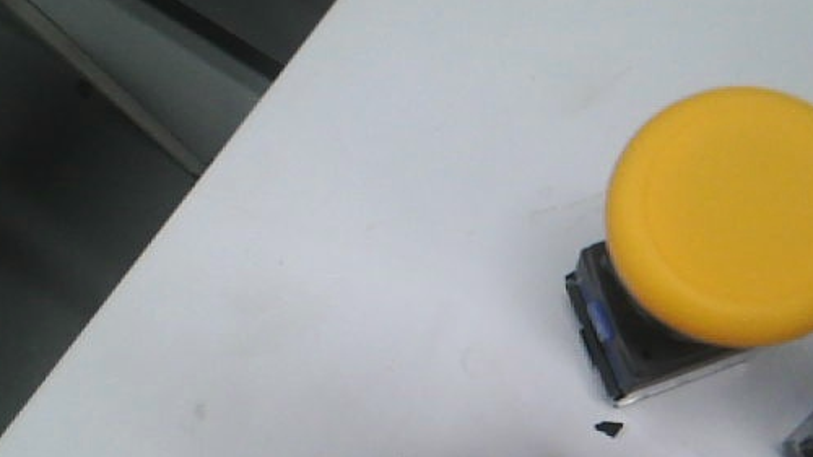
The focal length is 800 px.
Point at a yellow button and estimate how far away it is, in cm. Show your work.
Location: (747, 213)
Endpoints: (743, 88), (743, 345)
Size in the image = 345 - 88 = 257 px
Real size ~ 3.7 cm
Depth = focal length * real size / size in the image = 800 * 3.7 / 257 = 11.5 cm
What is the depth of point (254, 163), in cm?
19.7
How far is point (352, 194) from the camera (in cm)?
19.4
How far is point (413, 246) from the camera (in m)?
0.191
